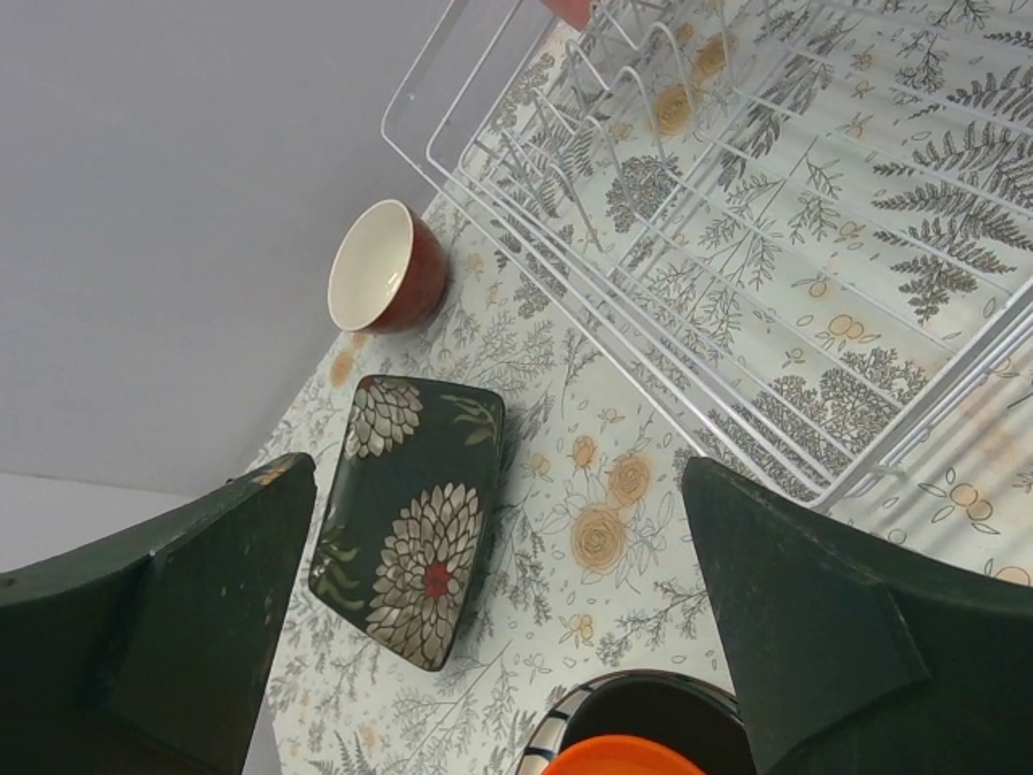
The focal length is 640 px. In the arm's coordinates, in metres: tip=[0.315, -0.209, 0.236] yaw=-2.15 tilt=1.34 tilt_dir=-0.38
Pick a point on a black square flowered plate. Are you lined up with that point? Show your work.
Black square flowered plate: pixel (410, 501)
Spot straight below the gripper: (799, 562)
Error right in the image ~ -0.281 m
Error up in the image ~ 0.070 m
Image right, in the arm's axes = (cos(yaw), sin(yaw)) = (cos(-2.15), sin(-2.15)) = (-0.547, -0.837)
Image up, in the arm's axes = (-sin(yaw), cos(yaw)) = (0.837, -0.547)
Move = error right * image right + error up * image up = -0.281 * (-0.547, -0.837) + 0.070 * (0.837, -0.547) = (0.212, 0.197) m
Goal = tip + move = (0.315, -0.209) + (0.212, 0.197) = (0.527, -0.012) m
Distance to move = sqrt(0.212**2 + 0.197**2) = 0.289 m
Lined up (within 0.02 m)? 0.289 >= 0.02, so no
